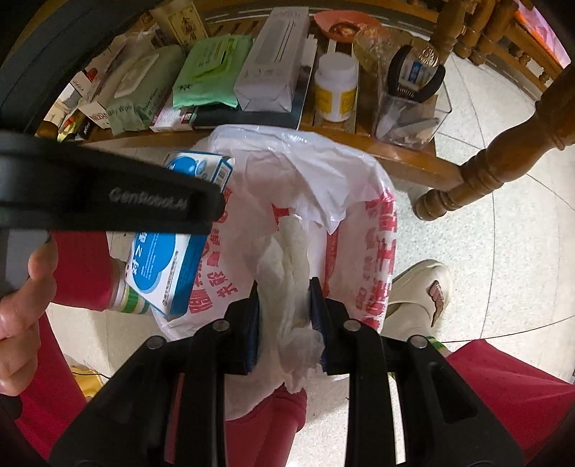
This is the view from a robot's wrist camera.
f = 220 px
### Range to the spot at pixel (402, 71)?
180 mm

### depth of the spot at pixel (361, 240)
246 mm

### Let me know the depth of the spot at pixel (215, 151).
223 mm

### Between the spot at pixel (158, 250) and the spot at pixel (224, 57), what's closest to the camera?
The spot at pixel (158, 250)

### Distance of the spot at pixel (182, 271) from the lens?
125 mm

